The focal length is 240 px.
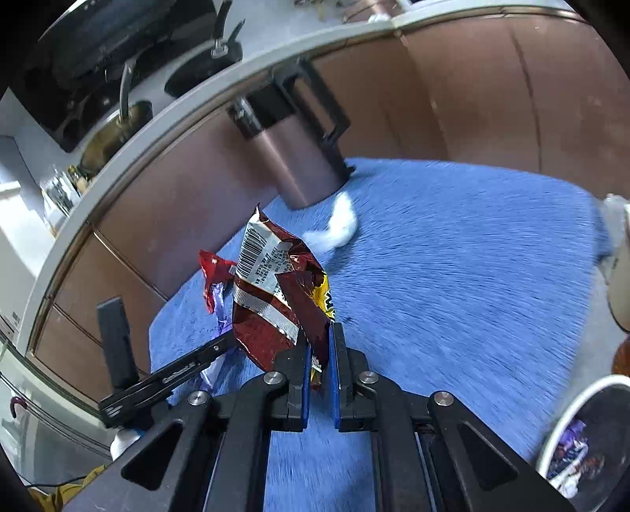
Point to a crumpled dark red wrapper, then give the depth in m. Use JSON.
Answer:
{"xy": [276, 299], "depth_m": 0.136}

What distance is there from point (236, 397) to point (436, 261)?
0.671ft

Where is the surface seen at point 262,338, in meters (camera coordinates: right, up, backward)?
(-0.035, -0.043, -0.141)

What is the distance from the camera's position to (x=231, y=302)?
349 mm

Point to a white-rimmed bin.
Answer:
(583,445)

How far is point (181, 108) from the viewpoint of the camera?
381mm

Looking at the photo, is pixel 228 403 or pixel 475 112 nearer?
pixel 228 403

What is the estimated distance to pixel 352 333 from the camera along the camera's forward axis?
0.208m

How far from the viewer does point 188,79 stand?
509 millimetres

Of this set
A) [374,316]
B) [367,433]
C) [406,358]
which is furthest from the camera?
[374,316]

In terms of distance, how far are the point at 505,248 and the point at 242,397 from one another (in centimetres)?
23.1

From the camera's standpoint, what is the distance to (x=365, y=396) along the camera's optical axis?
73 millimetres

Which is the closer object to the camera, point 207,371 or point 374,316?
point 374,316

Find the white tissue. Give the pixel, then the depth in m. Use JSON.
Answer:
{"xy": [339, 228], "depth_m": 0.291}

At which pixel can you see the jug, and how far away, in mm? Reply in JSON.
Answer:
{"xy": [299, 157], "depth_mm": 381}

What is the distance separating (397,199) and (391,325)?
0.190m

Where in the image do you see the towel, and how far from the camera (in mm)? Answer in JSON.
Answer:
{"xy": [453, 256], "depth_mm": 205}

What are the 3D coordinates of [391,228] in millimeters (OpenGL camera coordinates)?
(85, 47, -279)

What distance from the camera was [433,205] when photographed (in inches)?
10.47

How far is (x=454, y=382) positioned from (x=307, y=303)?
4.64 inches

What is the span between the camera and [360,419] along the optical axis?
6.4 centimetres

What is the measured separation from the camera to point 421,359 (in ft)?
0.522
